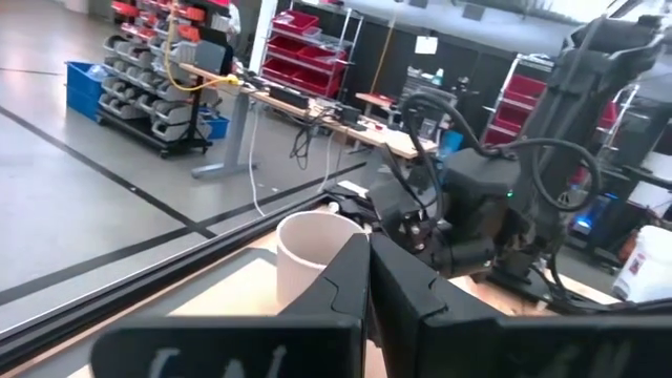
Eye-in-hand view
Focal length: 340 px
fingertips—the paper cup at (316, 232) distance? 259 mm
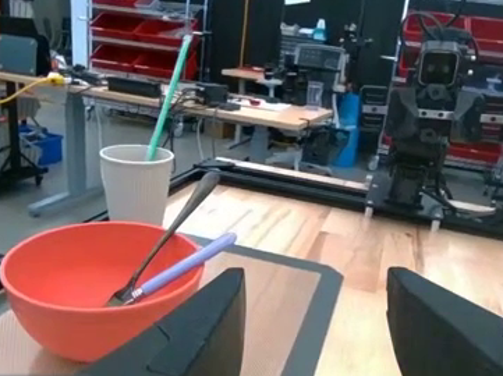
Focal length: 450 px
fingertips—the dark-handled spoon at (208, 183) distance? 345 mm
